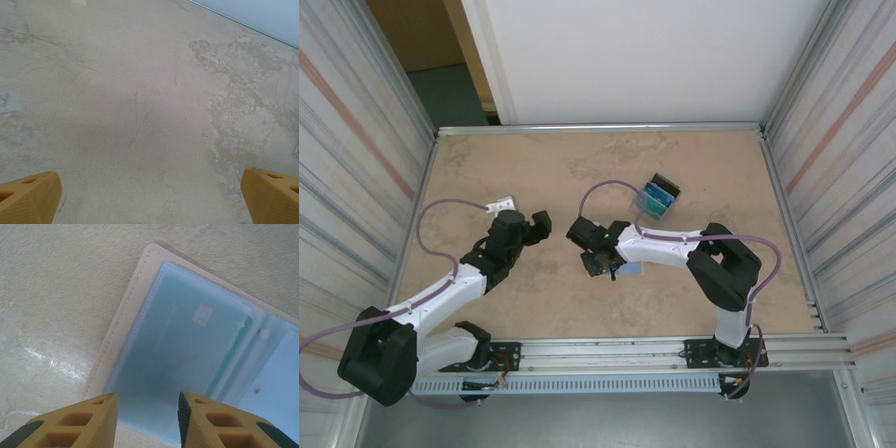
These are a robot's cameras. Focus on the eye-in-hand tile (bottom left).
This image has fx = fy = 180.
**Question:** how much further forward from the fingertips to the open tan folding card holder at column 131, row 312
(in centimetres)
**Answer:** 3.3cm.

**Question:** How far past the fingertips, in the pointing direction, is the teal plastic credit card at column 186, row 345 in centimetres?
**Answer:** 2.0cm.

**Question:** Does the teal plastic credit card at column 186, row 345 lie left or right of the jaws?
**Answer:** Right.

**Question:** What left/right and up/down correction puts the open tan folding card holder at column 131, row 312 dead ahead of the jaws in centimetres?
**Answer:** Left: 1.1cm, then up: 3.6cm.

